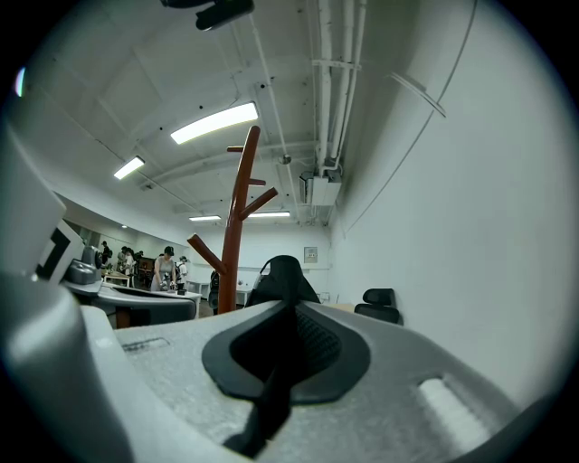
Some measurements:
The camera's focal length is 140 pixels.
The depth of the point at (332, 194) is 9.1 ft.
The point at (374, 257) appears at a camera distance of 5.2 ft.
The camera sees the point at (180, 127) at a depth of 3.8 ft.
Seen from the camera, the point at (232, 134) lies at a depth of 6.9 ft.
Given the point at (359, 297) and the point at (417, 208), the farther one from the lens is the point at (359, 297).
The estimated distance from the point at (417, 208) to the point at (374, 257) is 3.0 ft.
